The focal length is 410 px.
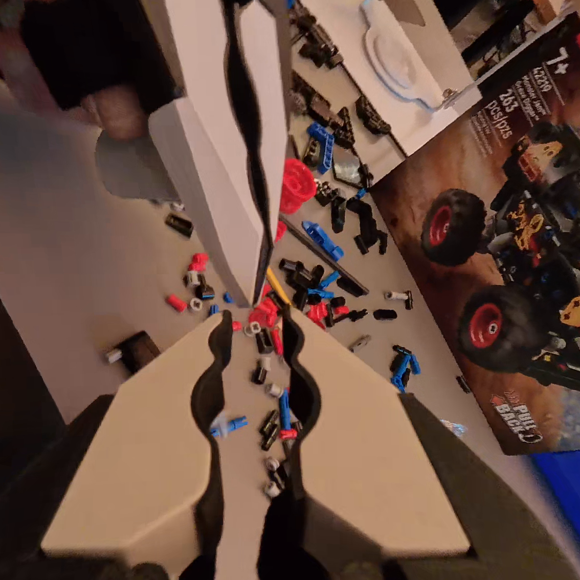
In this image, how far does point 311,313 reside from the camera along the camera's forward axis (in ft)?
0.91

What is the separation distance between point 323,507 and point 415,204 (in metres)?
0.33

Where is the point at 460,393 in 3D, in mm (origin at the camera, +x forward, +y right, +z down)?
(350, 142, 90)

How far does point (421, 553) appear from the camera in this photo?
5.9 cm

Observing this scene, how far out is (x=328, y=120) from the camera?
1.237ft

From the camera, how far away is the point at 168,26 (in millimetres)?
113

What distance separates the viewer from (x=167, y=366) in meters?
0.10

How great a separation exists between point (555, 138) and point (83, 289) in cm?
29.6

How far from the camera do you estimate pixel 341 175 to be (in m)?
0.36

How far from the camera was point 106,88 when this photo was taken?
0.12 meters

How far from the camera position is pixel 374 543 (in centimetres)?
6.0

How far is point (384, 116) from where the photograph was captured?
0.45 m

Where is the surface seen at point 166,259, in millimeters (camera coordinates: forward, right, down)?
(231, -70, -15)

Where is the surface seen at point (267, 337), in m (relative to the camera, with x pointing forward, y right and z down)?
(0.248, -0.015, 0.031)
